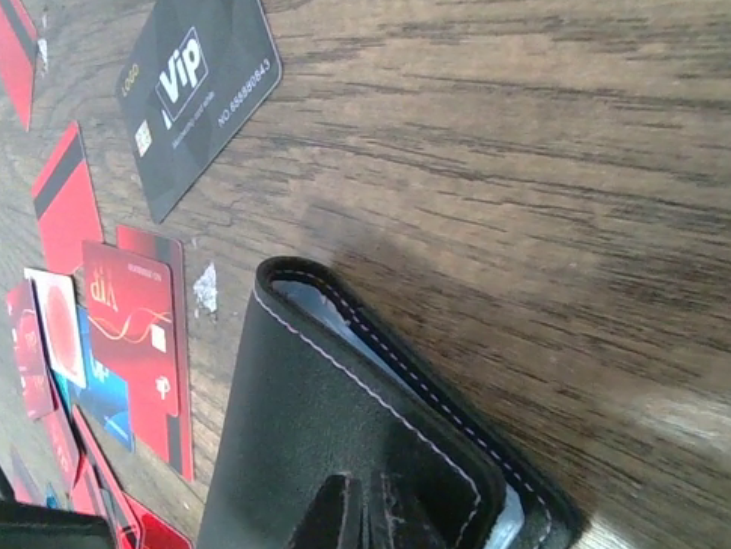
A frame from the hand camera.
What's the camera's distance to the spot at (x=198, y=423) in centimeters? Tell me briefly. About 19.3 cm.
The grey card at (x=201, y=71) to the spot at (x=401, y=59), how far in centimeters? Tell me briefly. They're about 7.5 cm apart.
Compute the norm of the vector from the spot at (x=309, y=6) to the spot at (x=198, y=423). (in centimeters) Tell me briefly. roughly 13.3 cm
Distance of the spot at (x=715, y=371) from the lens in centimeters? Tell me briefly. About 7.7 cm from the camera.
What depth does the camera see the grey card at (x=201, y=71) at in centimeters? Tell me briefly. 16.2 cm from the camera.
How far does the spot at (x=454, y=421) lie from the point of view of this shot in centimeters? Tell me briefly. Maybe 10.3 cm.
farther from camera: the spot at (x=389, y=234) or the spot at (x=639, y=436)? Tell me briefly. The spot at (x=389, y=234) sits farther back.
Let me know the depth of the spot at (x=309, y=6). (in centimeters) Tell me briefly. It's 12.7 cm away.
